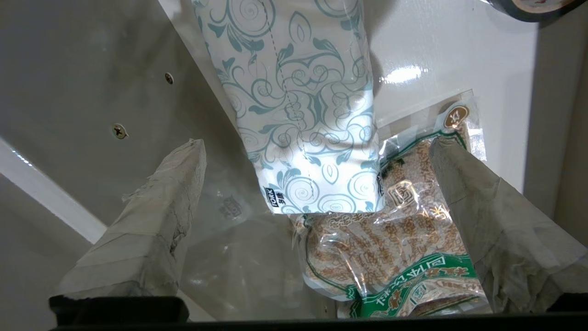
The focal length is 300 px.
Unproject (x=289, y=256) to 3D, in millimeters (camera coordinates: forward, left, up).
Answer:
(332, 7, -102)

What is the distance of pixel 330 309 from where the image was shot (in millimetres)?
401

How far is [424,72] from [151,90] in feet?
0.642

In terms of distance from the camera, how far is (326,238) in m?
0.294

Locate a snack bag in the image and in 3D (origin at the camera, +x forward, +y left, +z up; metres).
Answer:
(390,239), at (0.267, -0.086, -0.067)

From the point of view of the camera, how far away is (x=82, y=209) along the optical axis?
124 millimetres

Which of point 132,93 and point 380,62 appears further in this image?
point 380,62

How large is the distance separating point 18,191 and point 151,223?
2.95 inches

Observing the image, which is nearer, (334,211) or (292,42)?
(292,42)

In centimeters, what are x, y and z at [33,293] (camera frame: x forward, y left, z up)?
(11.3, 10.0, -4.9)

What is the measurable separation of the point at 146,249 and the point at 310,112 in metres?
0.156

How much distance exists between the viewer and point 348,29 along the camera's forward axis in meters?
0.174

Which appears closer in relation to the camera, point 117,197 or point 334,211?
point 117,197

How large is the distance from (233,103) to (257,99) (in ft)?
0.062

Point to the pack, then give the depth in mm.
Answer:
[298, 105], 207 mm

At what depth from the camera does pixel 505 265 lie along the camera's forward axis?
0.245 feet

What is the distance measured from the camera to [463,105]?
0.795ft

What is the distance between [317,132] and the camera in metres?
0.219

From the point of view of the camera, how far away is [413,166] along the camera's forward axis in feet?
0.831
